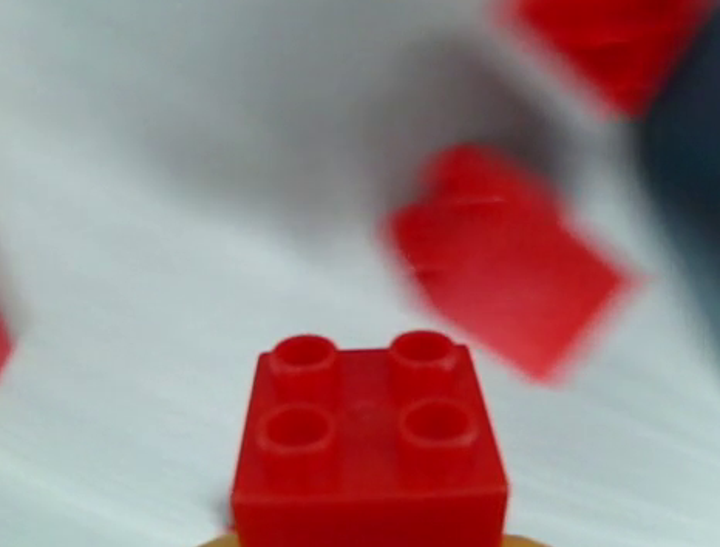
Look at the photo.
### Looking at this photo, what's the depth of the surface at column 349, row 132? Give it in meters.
0.137 m

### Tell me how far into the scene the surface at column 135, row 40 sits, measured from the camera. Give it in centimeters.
12.1 cm

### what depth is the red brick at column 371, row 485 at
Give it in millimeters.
69 mm

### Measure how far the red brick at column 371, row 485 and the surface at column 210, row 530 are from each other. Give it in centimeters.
12.3 cm

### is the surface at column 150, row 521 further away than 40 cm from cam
no

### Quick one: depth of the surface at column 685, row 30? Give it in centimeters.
11.7 cm

